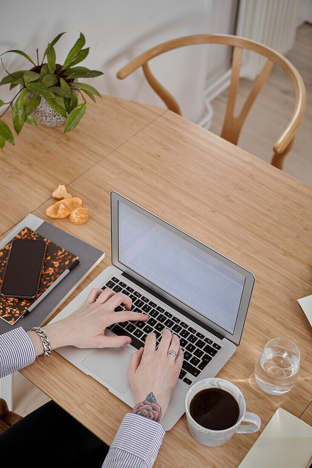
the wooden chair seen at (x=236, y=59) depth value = 1.89 metres
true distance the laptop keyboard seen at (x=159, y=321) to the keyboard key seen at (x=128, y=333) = 0.07 metres
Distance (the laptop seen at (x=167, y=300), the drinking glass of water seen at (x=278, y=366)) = 0.25 metres
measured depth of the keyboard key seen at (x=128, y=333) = 1.30 metres
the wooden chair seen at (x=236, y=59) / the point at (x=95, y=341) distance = 0.98 metres
